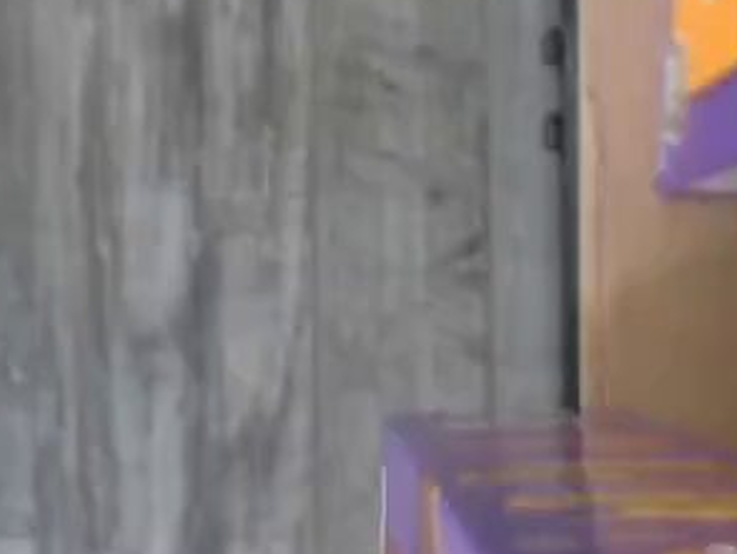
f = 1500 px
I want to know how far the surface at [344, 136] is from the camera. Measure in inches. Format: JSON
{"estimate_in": 16.1}
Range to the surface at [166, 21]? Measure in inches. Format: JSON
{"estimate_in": 16.1}
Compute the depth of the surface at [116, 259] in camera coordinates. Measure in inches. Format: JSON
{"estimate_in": 16.0}
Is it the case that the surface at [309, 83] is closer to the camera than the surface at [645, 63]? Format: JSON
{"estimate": false}
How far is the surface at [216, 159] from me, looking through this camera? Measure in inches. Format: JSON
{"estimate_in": 16.1}
